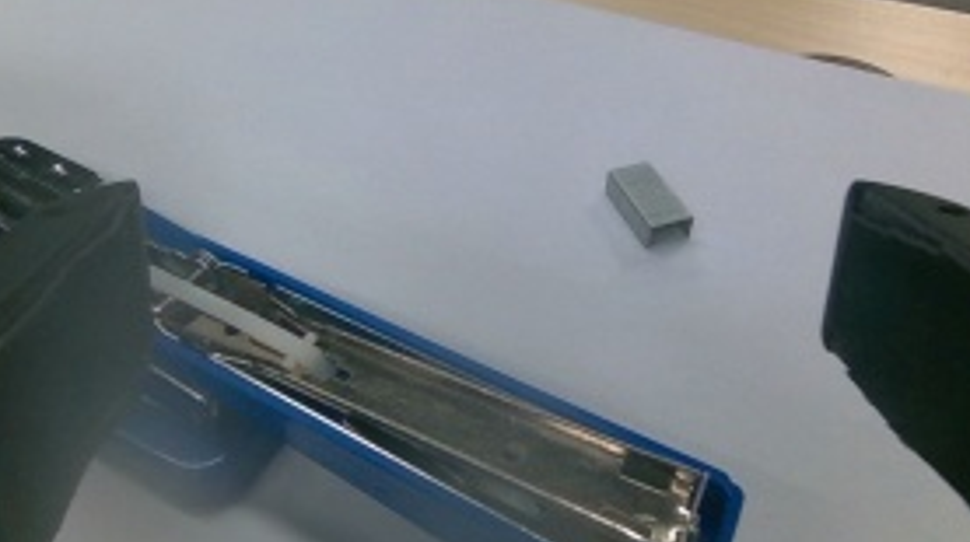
To grasp the staple block at [649, 204], the gripper must open about 0.6 inches.
The estimate for the length of the staple block at [649, 204] is 1.0 inches.
From the camera's viewpoint, the farther of the staple block at [649, 204] and the open channel at [449, 417] is the staple block.
